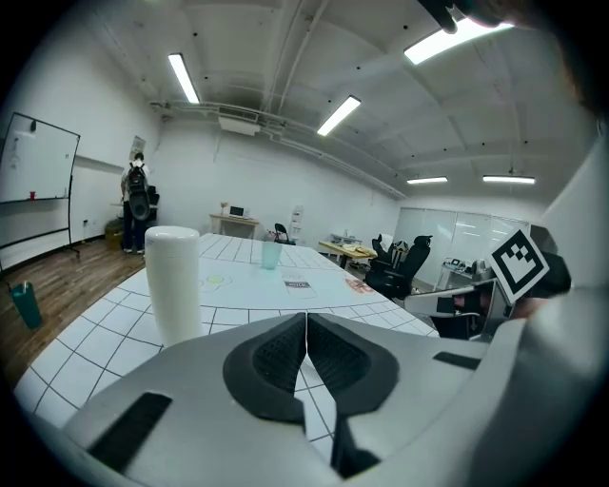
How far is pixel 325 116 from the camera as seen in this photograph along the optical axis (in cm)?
278.6

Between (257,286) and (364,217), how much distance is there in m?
4.843

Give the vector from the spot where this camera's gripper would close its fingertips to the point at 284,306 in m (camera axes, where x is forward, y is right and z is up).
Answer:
(0.222, -0.059, -0.104)

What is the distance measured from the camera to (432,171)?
3.548 meters

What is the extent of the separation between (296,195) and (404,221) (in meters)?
4.100

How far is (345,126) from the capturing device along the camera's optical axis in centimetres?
315.9

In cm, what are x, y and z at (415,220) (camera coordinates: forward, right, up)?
(436.0, 387.2, 79.1)

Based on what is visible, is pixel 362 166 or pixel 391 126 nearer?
pixel 391 126

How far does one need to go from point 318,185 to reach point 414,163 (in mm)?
3192

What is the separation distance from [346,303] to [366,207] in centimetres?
482.2

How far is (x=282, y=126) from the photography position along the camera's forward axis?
2.750 metres

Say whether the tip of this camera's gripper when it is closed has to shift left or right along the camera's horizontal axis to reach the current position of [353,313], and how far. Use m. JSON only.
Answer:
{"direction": "right", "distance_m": 0.122}

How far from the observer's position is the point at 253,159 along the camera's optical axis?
331.7 centimetres

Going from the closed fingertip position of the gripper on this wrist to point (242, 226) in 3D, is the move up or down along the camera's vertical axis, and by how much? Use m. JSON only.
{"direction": "up", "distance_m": 0.439}

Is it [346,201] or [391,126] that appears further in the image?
[346,201]

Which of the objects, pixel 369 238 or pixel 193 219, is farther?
pixel 369 238

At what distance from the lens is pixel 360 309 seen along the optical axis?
15.03 inches

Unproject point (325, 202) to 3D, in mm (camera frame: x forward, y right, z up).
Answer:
(4132, 587, 1192)

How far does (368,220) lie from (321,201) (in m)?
1.879

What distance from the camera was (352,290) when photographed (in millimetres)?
509

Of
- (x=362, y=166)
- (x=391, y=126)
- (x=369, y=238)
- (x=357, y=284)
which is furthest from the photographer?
(x=369, y=238)

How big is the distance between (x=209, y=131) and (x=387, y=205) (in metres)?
6.160

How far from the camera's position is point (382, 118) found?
2.499 metres

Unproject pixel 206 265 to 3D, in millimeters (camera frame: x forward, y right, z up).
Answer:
(431, -341, -80)

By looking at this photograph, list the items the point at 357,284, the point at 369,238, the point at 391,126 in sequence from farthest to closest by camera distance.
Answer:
1. the point at 369,238
2. the point at 391,126
3. the point at 357,284

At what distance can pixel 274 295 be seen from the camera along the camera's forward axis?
1.228 ft

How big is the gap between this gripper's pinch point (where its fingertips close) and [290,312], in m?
0.237
